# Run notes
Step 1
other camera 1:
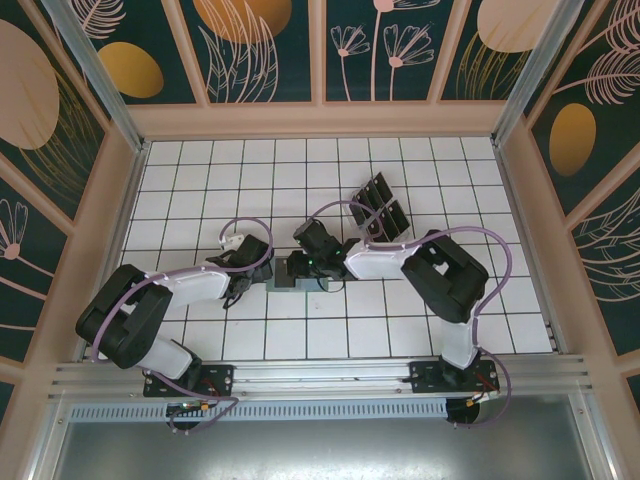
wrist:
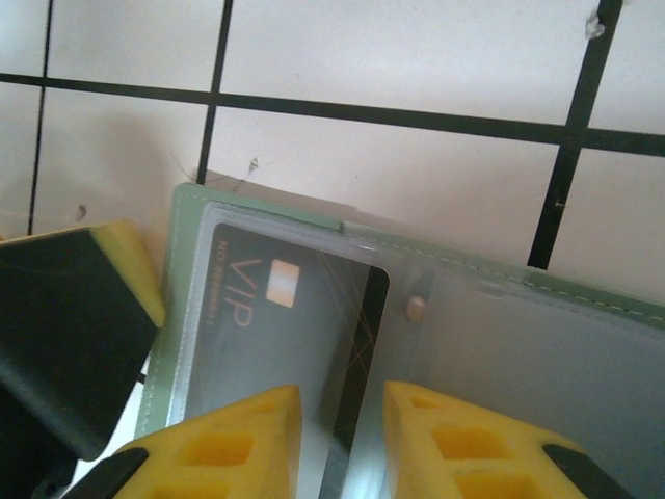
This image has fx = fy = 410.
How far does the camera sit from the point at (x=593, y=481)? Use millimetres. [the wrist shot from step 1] 54mm.
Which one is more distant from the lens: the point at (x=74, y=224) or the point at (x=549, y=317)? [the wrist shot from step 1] The point at (x=74, y=224).
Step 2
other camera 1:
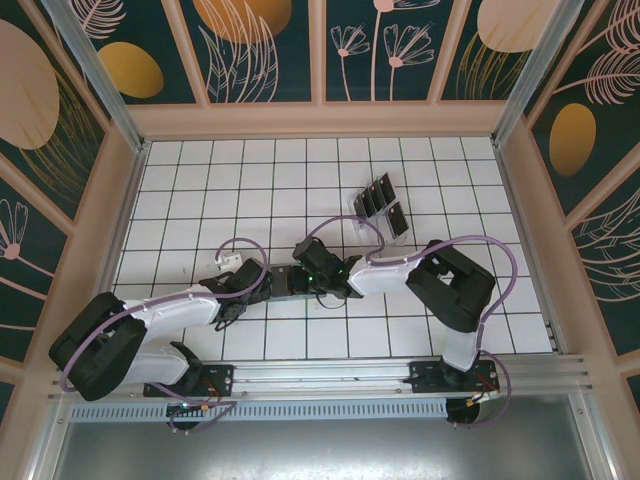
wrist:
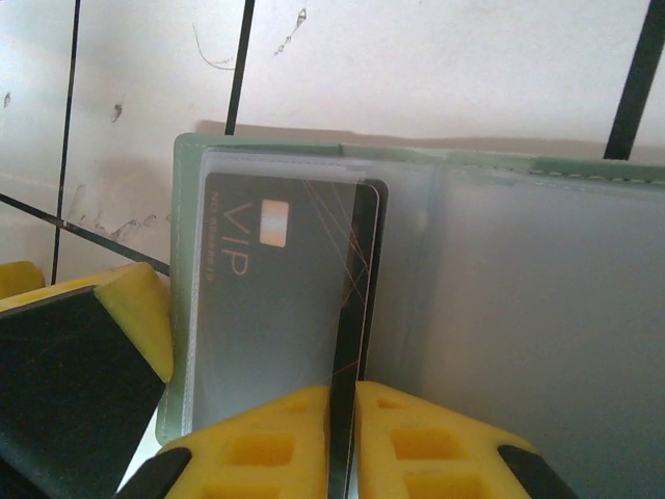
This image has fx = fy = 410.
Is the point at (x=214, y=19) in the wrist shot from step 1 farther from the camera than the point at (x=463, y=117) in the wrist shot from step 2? Yes.
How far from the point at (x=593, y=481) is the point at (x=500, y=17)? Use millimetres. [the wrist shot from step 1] 88mm.
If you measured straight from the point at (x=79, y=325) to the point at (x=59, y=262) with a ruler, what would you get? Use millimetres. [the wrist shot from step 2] 109mm.
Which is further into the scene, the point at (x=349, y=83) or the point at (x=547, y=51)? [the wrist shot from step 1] The point at (x=349, y=83).
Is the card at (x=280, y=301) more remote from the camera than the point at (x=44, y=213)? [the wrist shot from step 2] No.
